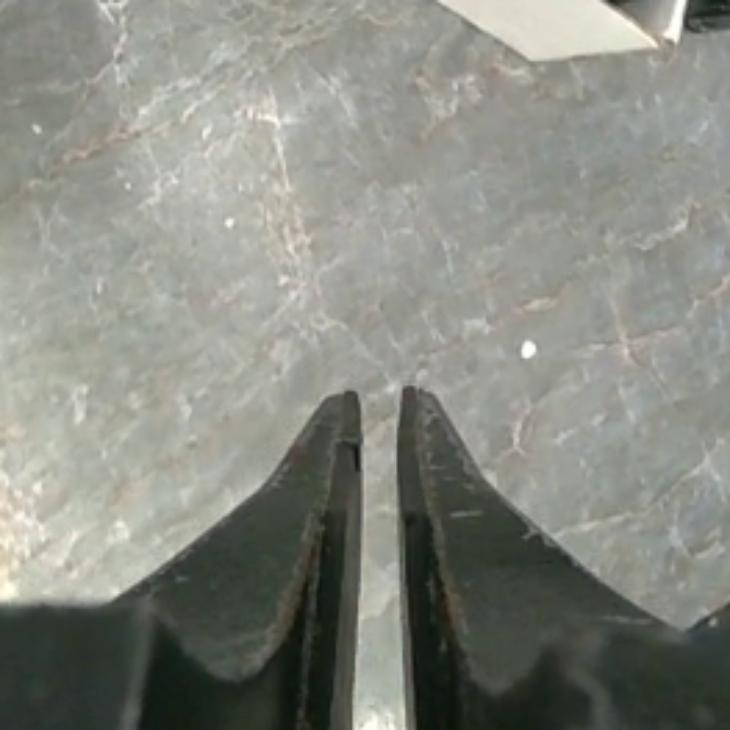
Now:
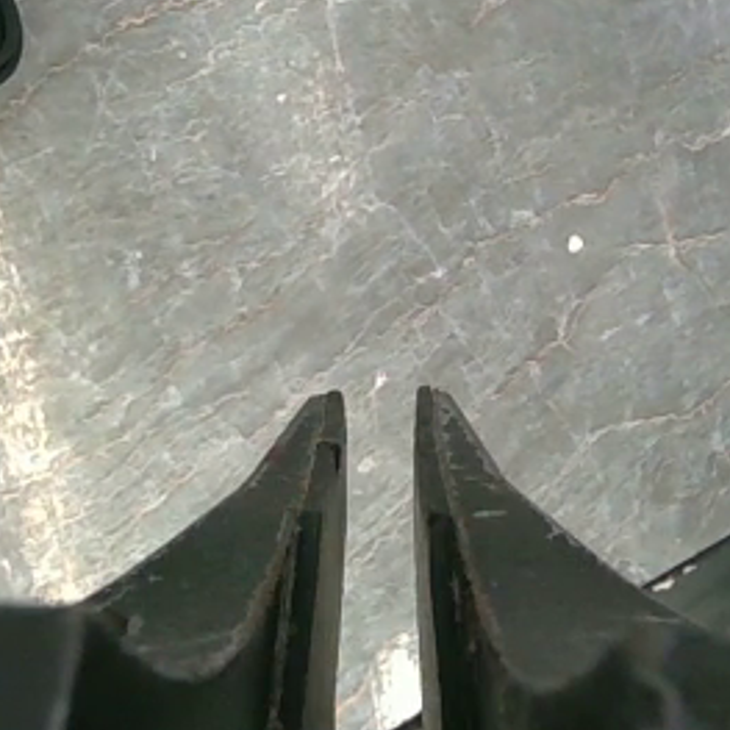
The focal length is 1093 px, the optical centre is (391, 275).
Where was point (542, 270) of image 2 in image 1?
[496, 378]
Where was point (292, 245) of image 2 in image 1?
[242, 369]
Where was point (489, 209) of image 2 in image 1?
[441, 320]
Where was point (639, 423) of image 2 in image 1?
[596, 524]
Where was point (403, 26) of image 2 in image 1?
[352, 144]
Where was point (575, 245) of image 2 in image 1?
[529, 351]
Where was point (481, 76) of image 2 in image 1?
[431, 189]
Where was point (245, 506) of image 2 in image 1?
on the gripper
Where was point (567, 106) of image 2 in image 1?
[518, 214]
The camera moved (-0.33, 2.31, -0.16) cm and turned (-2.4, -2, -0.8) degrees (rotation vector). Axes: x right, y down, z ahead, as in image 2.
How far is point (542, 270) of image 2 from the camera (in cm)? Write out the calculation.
Match in image 1: (496, 378)
Lens distortion: small
Without the rotation = (496, 378) rotated by (2.4, 2, 0.8) degrees = (533, 334)
Shift in y = 334 - 270 = 64 px
Pixels from centre = 334 - 275 = 59 px
Depth = (focal length · move down - pixels from centre · move ahead) / shift = (1093 · 2.31 - 59 · (-0.16)) / 64 = (2524.83 - (-9.44)) / 64 = 2534.27 / 64 = 39.6 cm
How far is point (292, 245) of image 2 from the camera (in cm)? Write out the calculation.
Match in image 1: (242, 369)
Lens distortion: small
Without the rotation = (242, 369) rotated by (2.4, 2, 0.8) degrees = (280, 321)
Shift in y = 321 - 245 = 76 px
Pixels from centre = 321 - 275 = 46 px
Depth = (focal length · move down - pixels from centre · move ahead) / shift = (1093 · 2.31 - 46 · (-0.16)) / 76 = (2524.83 - (-7.36)) / 76 = 2532.19 / 76 = 33.3 cm
